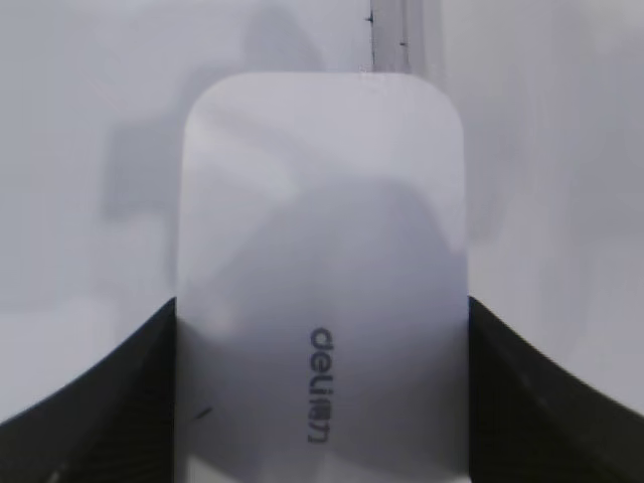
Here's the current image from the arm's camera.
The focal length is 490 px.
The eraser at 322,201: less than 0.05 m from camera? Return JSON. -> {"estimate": false}
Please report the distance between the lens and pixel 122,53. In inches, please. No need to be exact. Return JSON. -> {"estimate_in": 7}
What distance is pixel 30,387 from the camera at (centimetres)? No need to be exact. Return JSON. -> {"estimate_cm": 16}
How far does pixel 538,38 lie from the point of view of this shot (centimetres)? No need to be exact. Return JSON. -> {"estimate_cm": 18}
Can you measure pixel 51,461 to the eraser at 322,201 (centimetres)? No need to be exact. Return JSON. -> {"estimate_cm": 6}
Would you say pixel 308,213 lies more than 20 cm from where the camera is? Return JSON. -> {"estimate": false}
